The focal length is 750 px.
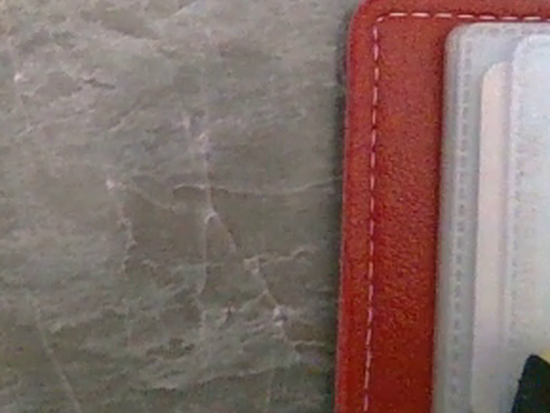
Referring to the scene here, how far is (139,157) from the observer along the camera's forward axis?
0.349ft

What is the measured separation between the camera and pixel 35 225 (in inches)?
4.16

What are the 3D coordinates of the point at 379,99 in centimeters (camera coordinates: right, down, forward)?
(1.4, -1.5, 10.7)

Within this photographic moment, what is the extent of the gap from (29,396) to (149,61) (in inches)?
2.04

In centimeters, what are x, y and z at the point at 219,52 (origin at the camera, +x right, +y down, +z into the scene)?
(-0.8, -2.2, 10.6)

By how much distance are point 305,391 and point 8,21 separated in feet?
0.224

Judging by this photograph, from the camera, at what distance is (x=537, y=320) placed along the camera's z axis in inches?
4.17

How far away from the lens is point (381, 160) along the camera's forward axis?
0.108 m

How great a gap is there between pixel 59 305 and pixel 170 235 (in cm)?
1.9

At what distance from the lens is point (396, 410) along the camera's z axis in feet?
0.369

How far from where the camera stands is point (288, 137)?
109 millimetres

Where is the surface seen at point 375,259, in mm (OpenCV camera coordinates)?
(13, 7, 109)

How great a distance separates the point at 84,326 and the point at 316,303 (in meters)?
0.033

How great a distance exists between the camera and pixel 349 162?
0.355ft

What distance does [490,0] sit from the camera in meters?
0.108

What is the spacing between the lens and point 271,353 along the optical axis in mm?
112

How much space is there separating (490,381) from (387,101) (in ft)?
0.131

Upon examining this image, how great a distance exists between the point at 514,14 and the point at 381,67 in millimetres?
20
